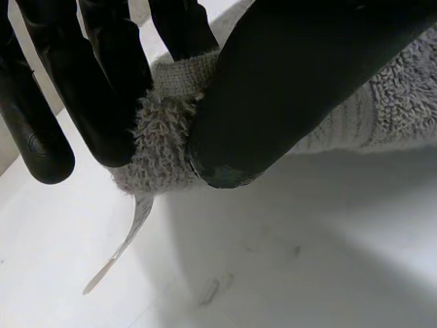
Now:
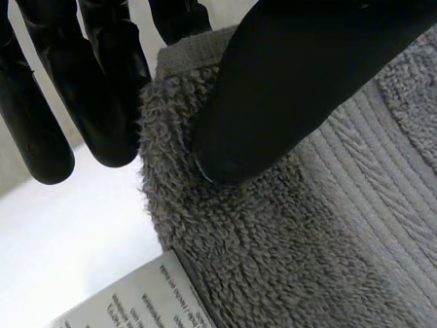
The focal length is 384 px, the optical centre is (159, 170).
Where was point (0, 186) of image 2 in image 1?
[13, 148]
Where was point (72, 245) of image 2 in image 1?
[79, 173]
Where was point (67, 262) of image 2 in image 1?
[77, 186]
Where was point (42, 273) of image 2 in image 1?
[59, 201]
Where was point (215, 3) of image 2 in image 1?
out of view
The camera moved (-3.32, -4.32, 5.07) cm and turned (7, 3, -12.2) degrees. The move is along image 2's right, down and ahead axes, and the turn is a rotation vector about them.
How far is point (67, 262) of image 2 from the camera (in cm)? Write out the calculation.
In image 1: (77, 186)
Lens distortion: small
Corrected for the turn = (77, 186) rotated by (-7, -3, 12.2) degrees = (48, 213)
Shift in y = 213 - 262 = -49 px
Pixels from centre = 213 - 170 = 43 px
Depth = (focal length × move down - pixels from centre × move ahead) / shift = (384 × (-4.32) - 43 × 5.07) / (-49) = (-1658.88 - 218.01) / (-49) = -1876.89 / (-49) = 38.3 cm
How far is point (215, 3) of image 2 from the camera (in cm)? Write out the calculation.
In image 1: out of view, so can't triangulate
Depth ≈ 67.2 cm
